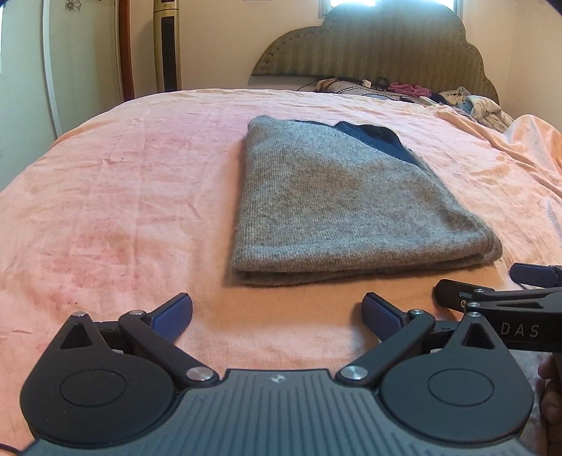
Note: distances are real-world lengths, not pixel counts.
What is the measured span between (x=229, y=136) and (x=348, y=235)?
26.5 centimetres

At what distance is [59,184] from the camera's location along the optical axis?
24.1 cm

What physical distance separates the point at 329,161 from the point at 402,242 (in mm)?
97

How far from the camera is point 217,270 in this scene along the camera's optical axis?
162mm

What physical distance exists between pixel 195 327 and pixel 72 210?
188 millimetres

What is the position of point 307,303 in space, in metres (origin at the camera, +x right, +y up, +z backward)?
(0.018, -0.040, -0.146)

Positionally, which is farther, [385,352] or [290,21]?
[290,21]

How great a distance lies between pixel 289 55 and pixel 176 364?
157.1cm

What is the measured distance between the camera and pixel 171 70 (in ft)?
3.40

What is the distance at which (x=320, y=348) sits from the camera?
0.12 m

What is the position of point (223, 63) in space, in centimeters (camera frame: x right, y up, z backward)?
(-30.1, 95.9, -123.0)

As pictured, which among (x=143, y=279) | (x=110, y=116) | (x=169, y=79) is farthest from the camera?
(x=169, y=79)

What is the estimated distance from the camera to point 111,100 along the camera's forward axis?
3.582ft

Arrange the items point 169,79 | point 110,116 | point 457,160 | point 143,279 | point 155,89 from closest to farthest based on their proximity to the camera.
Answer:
point 143,279 < point 457,160 < point 110,116 < point 169,79 < point 155,89

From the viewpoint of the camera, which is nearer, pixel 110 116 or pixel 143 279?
pixel 143 279

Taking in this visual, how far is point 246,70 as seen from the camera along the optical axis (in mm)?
1280

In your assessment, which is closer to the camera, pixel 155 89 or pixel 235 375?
pixel 235 375

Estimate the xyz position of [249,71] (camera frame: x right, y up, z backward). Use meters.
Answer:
(-0.155, 0.924, -1.288)

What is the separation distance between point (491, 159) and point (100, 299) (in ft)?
2.13

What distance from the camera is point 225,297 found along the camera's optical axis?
14.6 cm

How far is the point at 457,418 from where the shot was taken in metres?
0.04

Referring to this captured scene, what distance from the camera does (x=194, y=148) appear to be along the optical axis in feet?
1.04

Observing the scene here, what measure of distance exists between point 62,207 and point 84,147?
205mm
